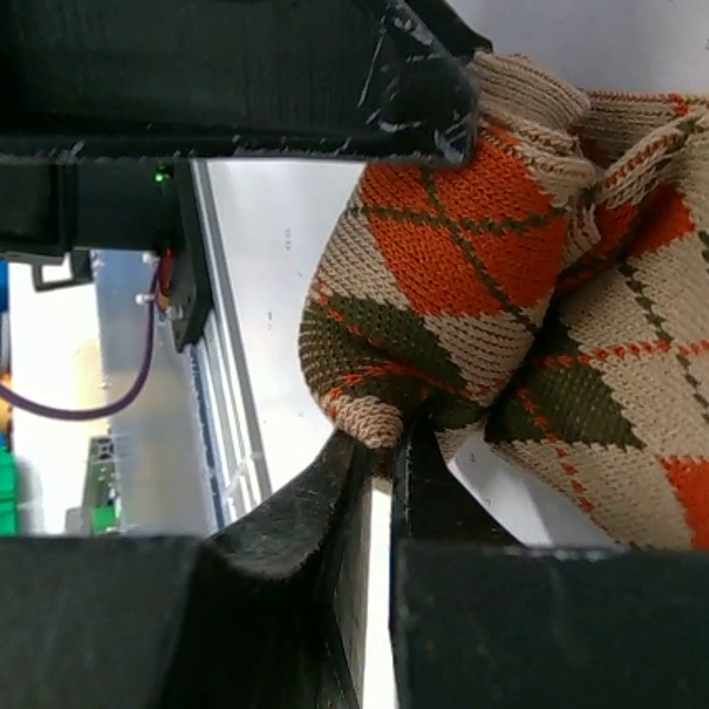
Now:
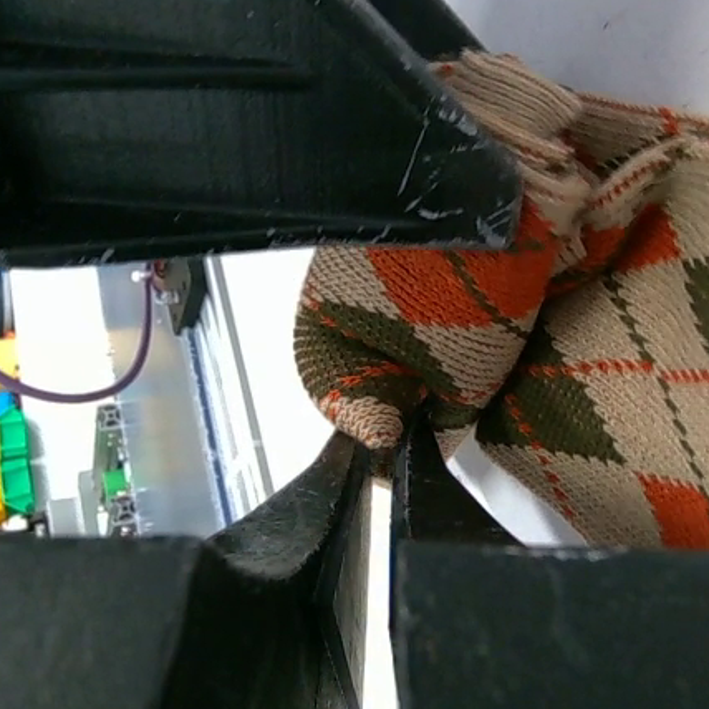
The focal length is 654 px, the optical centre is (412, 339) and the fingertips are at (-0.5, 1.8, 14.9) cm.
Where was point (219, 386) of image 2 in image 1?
[220, 402]
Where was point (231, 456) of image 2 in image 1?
[229, 473]
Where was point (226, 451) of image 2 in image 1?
[224, 468]
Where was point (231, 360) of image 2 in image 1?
[233, 373]
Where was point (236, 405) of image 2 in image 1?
[237, 418]
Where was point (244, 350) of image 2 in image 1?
[248, 361]
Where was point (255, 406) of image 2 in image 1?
[258, 417]
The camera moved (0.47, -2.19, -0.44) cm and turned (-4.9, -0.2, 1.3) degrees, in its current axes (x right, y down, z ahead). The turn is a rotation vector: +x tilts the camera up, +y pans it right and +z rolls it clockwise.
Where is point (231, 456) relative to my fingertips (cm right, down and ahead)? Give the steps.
Match in image 1: (229, 473)
Lens distortion: small
With the camera's turn undone = (229, 473) rotated by (4.9, 0.2, -1.3) degrees = (236, 419)
Disparity in y = 419 - 456 = -37 px
Pixels from centre = 419 - 339 = 80 px
Depth = (focal length * move down - pixels from centre * move ahead) / disparity = (654 * (-2.19) - 80 * (-0.44)) / (-37) = (-1432.26 - (-35.2)) / (-37) = -1397.06 / (-37) = 37.8 cm
Right of the camera = (x - centre x) * depth / focal length = (231 - 412) * 37.8 / 654 = -10.5 cm
Down from the camera = (y - centre y) * depth / focal length = (456 - 339) * 37.8 / 654 = 6.8 cm
Offset = (right, down, depth) - fingertips = (-10.5, 6.8, 37.8) - (-0.5, 1.8, 14.9) = (-10.0, 5.0, 22.9) cm
Between the fingers? no
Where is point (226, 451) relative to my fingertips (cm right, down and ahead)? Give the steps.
Match in image 1: (224, 468)
Lens distortion: small
With the camera's turn undone = (224, 468) rotated by (4.9, 0.2, -1.3) degrees = (231, 415)
Disparity in y = 415 - 451 = -36 px
Pixels from centre = 415 - 339 = 76 px
Depth = (focal length * move down - pixels from centre * move ahead) / disparity = (654 * (-2.19) - 76 * (-0.44)) / (-36) = (-1432.26 - (-33.44)) / (-36) = -1398.82 / (-36) = 38.9 cm
Right of the camera = (x - centre x) * depth / focal length = (226 - 412) * 38.9 / 654 = -11.1 cm
Down from the camera = (y - centre y) * depth / focal length = (451 - 339) * 38.9 / 654 = 6.7 cm
Offset = (right, down, depth) - fingertips = (-11.1, 6.7, 38.9) - (-0.5, 1.8, 14.9) = (-10.6, 4.9, 24.0) cm
Between the fingers? no
